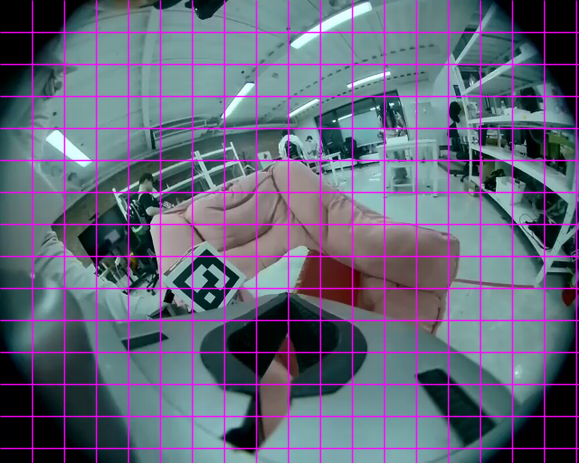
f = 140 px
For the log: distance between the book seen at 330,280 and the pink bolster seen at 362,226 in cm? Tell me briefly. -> Roughly 19 cm.
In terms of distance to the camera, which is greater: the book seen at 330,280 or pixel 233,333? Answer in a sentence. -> It's the book seen at 330,280.
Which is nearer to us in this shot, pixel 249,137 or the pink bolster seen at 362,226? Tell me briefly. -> Going with the pink bolster seen at 362,226.
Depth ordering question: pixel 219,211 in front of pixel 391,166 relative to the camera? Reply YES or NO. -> YES
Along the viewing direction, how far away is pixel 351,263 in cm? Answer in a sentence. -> The depth is 41 cm.
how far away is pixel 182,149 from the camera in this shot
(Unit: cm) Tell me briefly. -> 271 cm, roughly.
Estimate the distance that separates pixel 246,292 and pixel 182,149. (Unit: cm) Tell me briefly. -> Looks like 424 cm.
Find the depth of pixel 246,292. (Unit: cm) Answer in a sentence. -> Its depth is about 37 cm.
